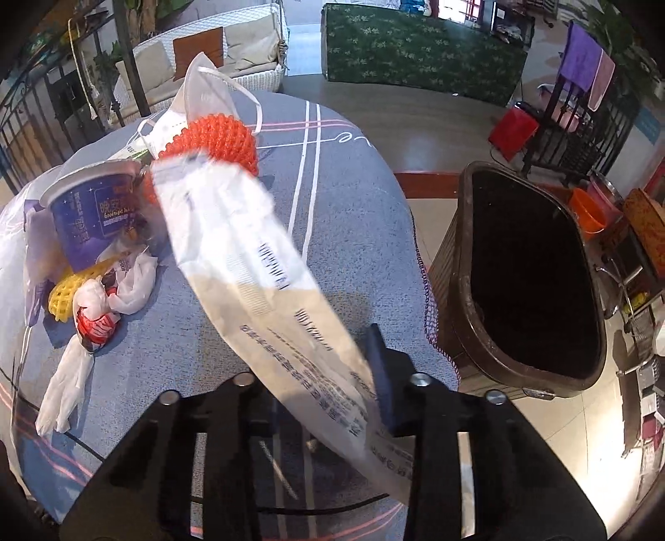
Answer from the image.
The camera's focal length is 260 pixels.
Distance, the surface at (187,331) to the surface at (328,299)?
roughly 80mm

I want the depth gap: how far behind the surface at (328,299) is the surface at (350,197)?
roughly 51mm

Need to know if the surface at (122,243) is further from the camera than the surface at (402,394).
yes

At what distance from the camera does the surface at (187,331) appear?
roughly 120mm

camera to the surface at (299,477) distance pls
roughly 82mm

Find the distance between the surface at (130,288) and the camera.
roughly 111mm

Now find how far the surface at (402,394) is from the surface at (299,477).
roughly 61mm

